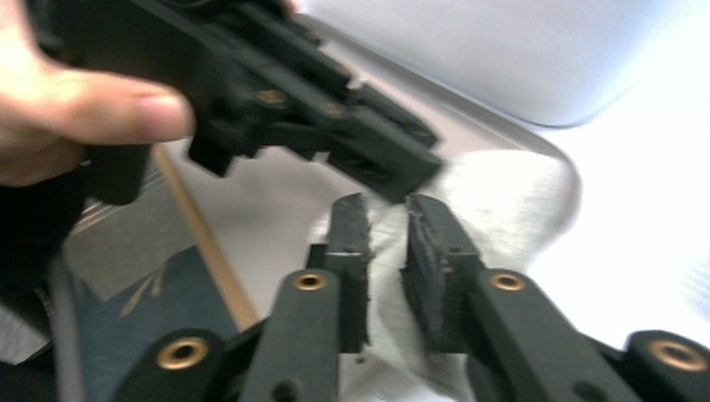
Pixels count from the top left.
From the camera's viewpoint, the farther of the spot at column 573, row 139 and the spot at column 459, row 320 is the spot at column 573, row 139.
Of the spot at column 409, row 379 and the spot at column 25, row 67, the more distant from the viewpoint is the spot at column 409, row 379.
Between the spot at column 377, row 231 and the spot at column 236, row 203, the one more in the foreground is the spot at column 377, row 231.
From the viewpoint of this photo, the spot at column 548, row 283 is 14 cm away.
The distance from the spot at column 236, row 203 to the spot at column 377, row 231 is 10 cm.
